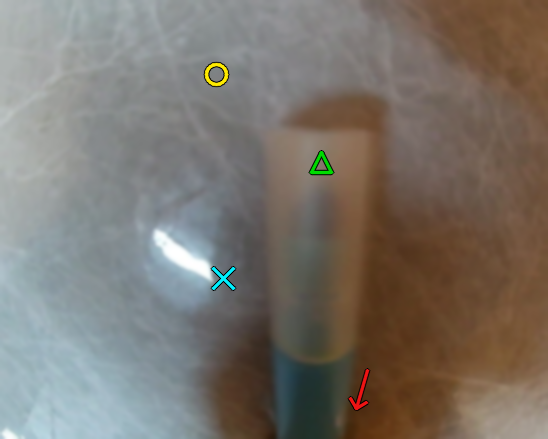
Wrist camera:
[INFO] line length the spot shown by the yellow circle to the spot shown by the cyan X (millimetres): 37
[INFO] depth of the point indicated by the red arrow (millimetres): 77
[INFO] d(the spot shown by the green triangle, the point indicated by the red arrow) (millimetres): 56
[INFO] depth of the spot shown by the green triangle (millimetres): 61
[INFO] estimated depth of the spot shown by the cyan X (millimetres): 71
